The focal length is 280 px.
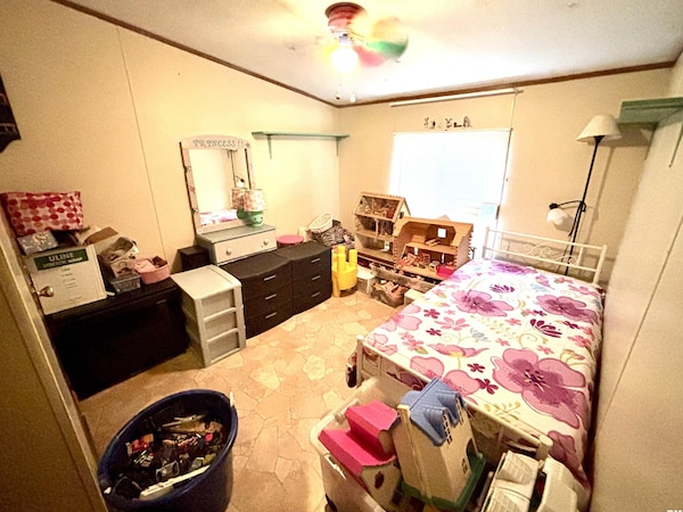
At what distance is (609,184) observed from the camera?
2.16m

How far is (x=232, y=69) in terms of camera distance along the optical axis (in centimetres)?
251

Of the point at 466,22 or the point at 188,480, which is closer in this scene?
the point at 188,480

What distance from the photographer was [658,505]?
1.67ft

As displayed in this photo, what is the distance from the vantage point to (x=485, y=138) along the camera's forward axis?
2.64 m

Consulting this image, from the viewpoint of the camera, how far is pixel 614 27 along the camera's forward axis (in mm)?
1440

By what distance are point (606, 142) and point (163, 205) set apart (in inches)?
142

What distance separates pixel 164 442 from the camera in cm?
138

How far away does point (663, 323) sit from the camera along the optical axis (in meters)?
0.71

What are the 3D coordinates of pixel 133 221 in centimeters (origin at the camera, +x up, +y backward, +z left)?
(29, -224, 171)

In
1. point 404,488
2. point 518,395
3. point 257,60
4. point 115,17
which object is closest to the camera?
point 404,488

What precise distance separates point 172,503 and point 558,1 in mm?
2721

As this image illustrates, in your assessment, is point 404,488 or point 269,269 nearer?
point 404,488

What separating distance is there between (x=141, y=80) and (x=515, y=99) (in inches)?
121

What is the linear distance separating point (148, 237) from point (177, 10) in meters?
1.64

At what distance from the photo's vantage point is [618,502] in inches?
27.2

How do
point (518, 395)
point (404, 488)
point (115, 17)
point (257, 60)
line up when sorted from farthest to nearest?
point (257, 60)
point (115, 17)
point (518, 395)
point (404, 488)

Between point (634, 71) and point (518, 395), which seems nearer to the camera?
point (518, 395)

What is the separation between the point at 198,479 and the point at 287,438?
66cm

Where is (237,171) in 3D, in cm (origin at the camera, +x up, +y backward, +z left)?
(87, -279, 107)

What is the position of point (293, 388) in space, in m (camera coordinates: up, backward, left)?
(-0.97, -2.04, 0.36)

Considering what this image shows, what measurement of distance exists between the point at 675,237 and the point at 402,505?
129 cm

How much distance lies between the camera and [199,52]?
7.44ft
